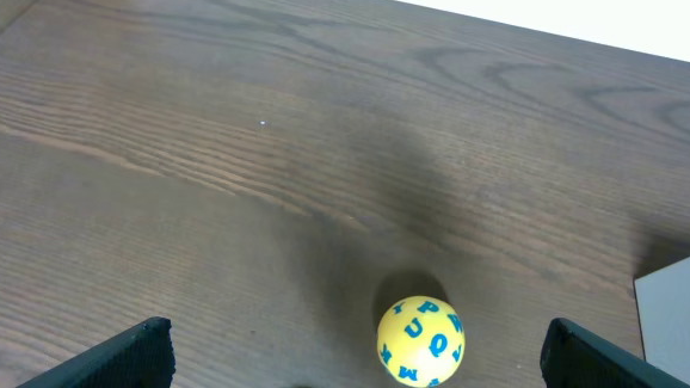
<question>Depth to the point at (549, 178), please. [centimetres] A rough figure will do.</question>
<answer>Approximately 40 centimetres.</answer>
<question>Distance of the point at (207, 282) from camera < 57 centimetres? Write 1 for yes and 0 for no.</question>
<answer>1</answer>
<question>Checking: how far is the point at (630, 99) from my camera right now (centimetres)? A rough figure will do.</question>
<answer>Estimated at 46 centimetres.</answer>
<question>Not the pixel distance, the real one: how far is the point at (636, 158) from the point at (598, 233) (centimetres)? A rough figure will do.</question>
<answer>It comes to 11 centimetres.</answer>
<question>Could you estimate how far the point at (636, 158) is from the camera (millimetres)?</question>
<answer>Maybe 417 millimetres.</answer>
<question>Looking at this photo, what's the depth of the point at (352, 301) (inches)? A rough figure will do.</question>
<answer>I'd say 13 inches.</answer>
